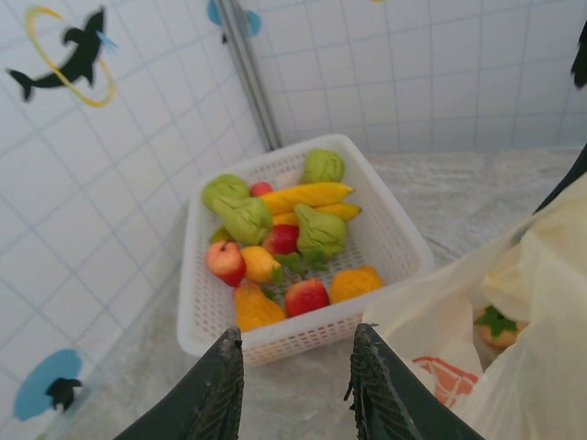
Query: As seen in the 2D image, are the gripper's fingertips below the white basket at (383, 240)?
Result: Yes.
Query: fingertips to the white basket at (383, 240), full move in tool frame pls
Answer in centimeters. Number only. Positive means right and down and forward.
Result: (11.1, 15.4, 31.8)
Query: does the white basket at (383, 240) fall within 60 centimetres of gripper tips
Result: Yes.
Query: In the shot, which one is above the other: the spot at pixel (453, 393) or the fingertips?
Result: The fingertips.
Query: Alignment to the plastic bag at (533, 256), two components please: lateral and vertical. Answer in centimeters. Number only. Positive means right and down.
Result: (8.1, -0.6)
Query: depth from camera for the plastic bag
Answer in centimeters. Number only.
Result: 12.2
